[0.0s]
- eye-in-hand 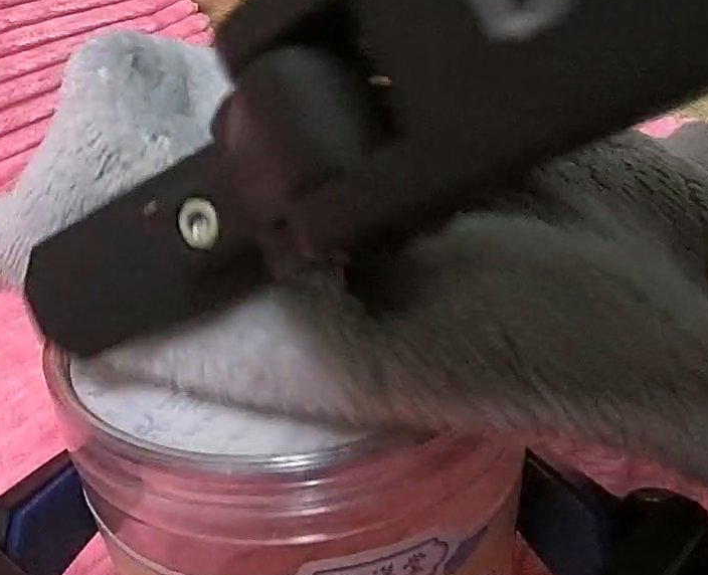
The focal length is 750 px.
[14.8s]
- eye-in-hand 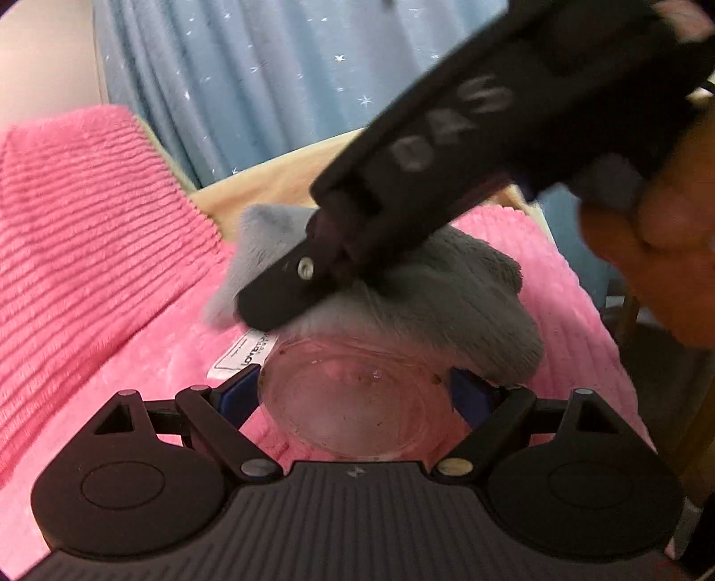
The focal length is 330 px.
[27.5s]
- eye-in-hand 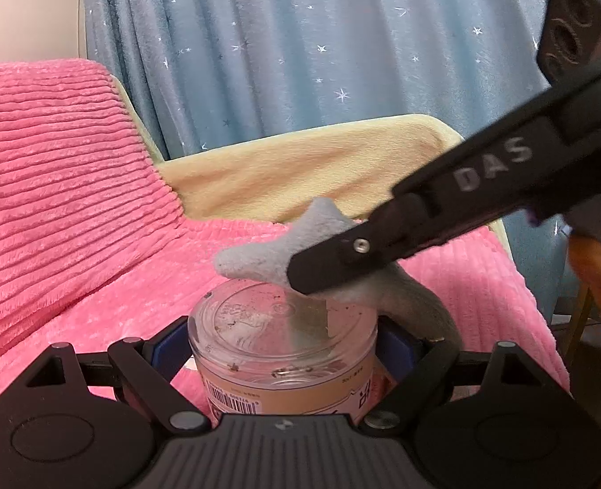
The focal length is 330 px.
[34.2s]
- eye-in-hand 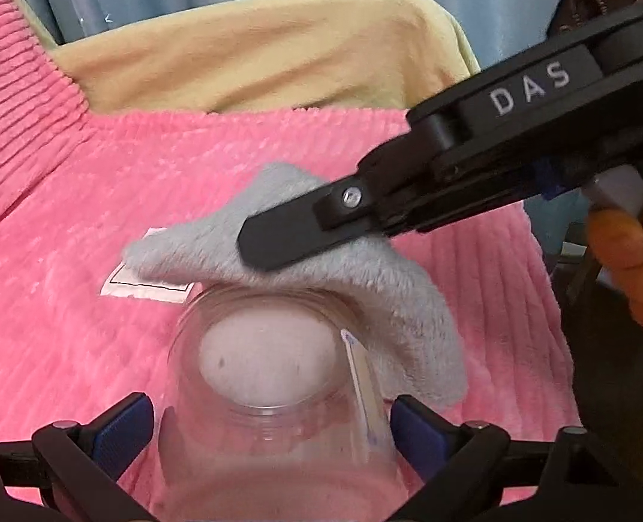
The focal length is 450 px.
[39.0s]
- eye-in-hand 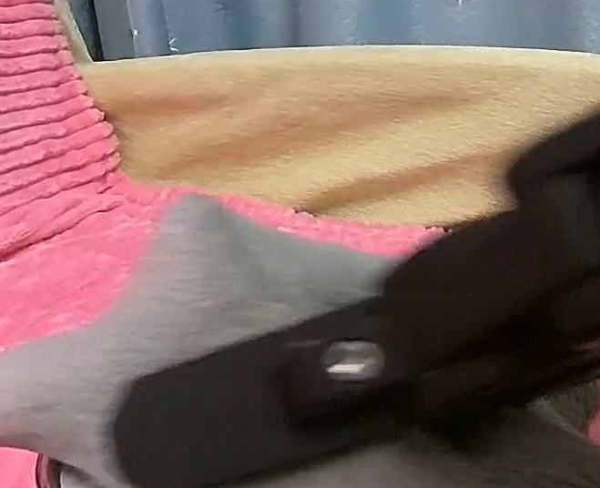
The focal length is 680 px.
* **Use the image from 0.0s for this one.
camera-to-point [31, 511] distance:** 9.9 centimetres
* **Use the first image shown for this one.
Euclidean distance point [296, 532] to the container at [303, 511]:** 0.3 centimetres
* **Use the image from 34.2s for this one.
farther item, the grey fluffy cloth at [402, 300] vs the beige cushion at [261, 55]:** the beige cushion
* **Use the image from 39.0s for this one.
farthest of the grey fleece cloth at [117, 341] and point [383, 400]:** the grey fleece cloth at [117, 341]
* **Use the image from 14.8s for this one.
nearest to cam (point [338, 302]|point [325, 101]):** point [338, 302]
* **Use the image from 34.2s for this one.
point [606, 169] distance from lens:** 12.4 centimetres
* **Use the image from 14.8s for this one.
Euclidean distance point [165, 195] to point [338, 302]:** 57.0 centimetres
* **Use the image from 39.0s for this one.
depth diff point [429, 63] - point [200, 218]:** 40.7 centimetres
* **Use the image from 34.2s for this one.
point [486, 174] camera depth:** 12.0 centimetres
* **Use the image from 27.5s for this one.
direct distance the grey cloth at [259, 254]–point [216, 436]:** 10.7 centimetres
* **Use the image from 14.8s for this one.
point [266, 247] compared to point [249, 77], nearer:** point [266, 247]
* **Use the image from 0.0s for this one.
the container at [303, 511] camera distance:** 8.7 centimetres
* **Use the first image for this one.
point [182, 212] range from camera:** 7.4 centimetres
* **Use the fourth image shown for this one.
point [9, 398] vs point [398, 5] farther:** point [398, 5]
